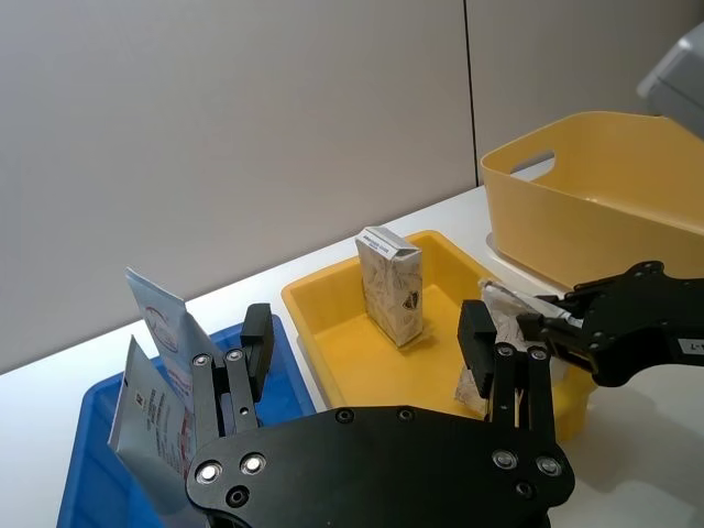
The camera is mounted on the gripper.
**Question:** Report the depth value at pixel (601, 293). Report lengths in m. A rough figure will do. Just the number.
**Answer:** 0.25

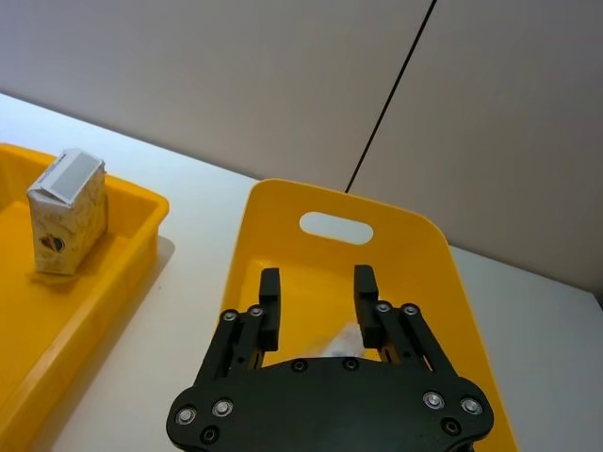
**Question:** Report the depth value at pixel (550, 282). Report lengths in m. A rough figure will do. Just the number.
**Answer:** 0.58

